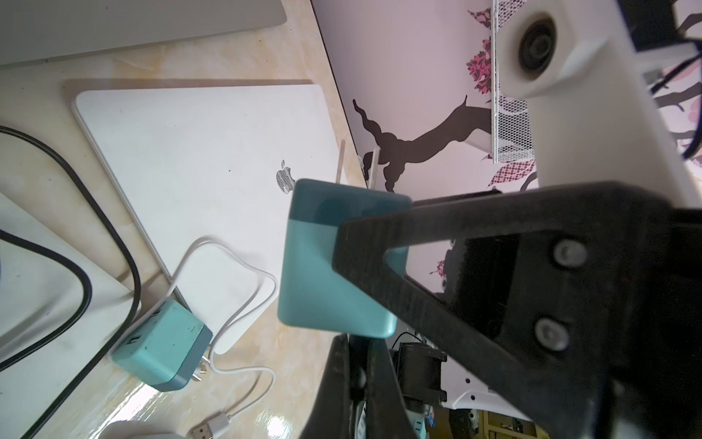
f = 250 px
Query: What's the range from the camera to the teal charger at pixel 159,354?
(A) 9.6cm (B) 28.5cm (C) 5.5cm (D) 16.5cm
Result: D
Query: need width of the teal charger at pixel 159,354
(A) 2.3cm (B) 4.8cm
Result: B
